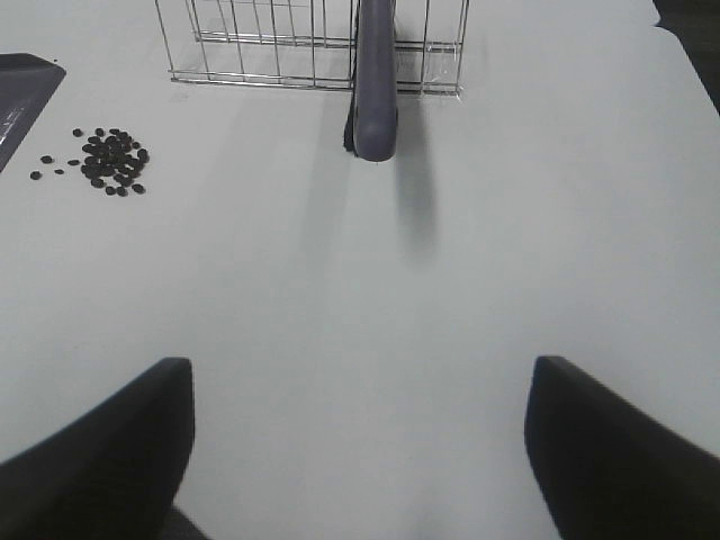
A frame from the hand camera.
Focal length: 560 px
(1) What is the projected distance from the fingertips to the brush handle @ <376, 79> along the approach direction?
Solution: Looks like 10.6 in.
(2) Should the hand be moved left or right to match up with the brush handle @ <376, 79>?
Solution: Pretty sure it's right.
